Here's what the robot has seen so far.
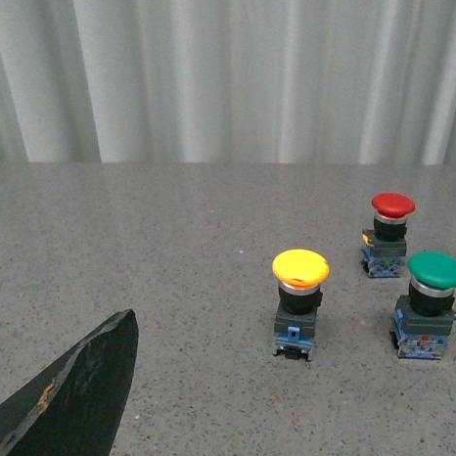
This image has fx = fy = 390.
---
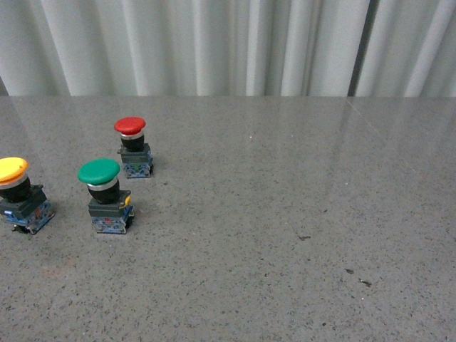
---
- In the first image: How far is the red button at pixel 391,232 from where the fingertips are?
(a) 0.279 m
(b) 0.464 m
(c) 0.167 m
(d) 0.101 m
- a
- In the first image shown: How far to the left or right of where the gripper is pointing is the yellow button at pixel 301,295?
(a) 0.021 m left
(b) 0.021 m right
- b
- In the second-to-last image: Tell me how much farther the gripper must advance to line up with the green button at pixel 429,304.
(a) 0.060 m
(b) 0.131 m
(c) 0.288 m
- b
